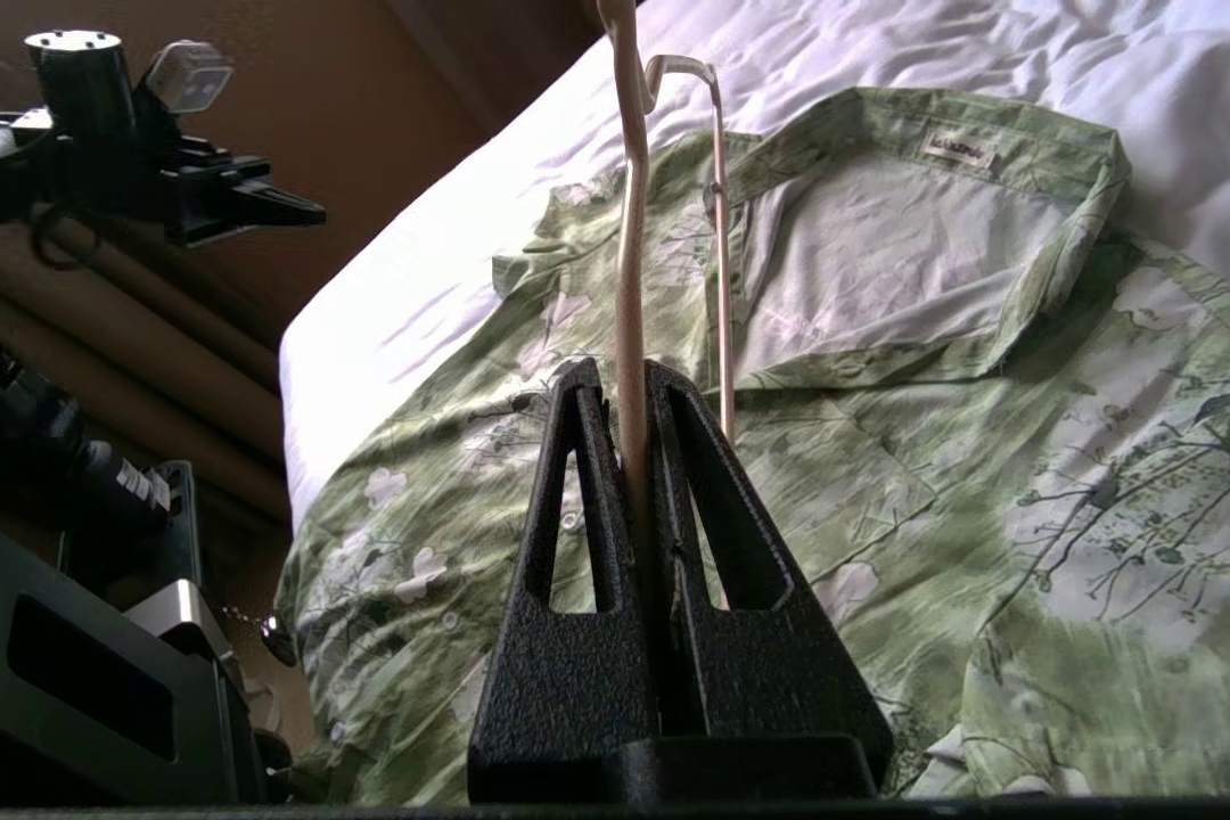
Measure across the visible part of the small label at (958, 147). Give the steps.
Physical size ≈ 4.7 cm
Edge pixels: (925, 138), (993, 158)
Size in pixels = sqrt((993 - 925)^2 + (158 - 138)^2) = 71 px
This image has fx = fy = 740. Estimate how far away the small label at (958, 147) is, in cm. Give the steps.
Depth = focal length * physical size / size in pixels = 740 * 4.7 / 71 = 49.0 cm
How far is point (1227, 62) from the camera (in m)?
0.41
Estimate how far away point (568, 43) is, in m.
1.55
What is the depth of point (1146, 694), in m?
0.28
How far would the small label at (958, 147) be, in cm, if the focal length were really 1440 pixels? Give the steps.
Depth = focal length * physical size / size in pixels = 1440 * 4.7 / 71 = 95.3 cm
